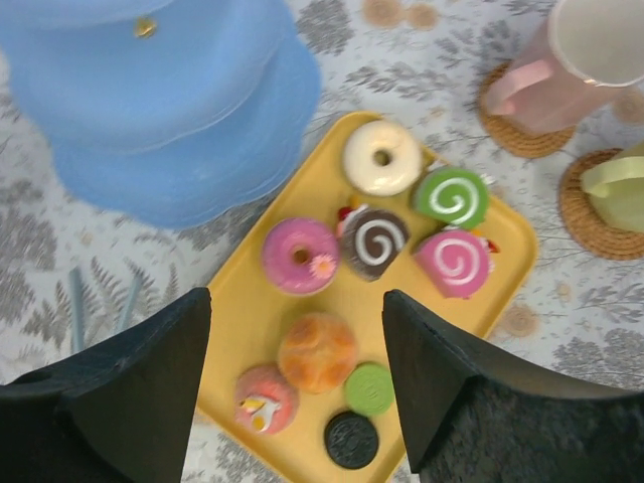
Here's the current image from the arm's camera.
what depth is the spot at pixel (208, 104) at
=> Approximately 29.5 cm.
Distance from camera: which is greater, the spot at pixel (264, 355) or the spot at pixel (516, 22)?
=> The spot at pixel (516, 22) is the farther one.
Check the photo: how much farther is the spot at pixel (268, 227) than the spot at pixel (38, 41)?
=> About 9.8 cm further away.
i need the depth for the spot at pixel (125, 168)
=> Looks like 38.9 cm.
